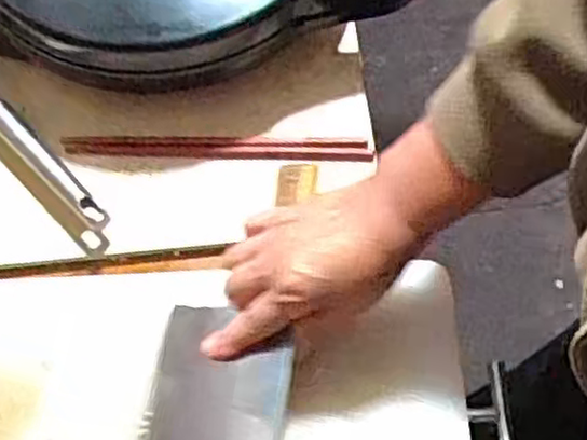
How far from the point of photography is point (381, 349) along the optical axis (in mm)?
543

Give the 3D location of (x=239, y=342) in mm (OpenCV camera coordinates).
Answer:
(-35, 79, 506)

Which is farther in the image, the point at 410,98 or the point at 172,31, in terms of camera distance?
the point at 410,98

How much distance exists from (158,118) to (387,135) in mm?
1012

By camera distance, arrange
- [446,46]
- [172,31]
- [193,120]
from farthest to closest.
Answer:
[446,46]
[193,120]
[172,31]

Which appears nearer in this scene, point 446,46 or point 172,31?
point 172,31

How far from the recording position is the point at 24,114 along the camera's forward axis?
616mm

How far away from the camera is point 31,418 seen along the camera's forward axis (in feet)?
1.729

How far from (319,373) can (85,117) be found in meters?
0.271

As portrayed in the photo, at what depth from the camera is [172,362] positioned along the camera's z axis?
0.539 meters

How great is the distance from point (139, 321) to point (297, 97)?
0.707 feet

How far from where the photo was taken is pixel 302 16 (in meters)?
0.565

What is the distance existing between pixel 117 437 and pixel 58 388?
5.3 cm

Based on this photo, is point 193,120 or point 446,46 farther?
point 446,46

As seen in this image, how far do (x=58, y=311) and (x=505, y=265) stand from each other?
949mm

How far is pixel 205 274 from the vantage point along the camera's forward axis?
1.839 feet

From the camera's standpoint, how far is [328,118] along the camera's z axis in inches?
24.09

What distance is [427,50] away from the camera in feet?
4.787

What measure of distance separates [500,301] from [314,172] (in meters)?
0.891

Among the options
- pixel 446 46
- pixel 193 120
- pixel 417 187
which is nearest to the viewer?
pixel 417 187

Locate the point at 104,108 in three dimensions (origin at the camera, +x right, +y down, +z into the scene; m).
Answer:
(-0.148, -0.088, 0.613)

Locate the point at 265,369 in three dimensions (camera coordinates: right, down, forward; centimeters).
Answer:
(-1.9, 10.3, 54.1)

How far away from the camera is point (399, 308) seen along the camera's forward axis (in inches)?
21.16
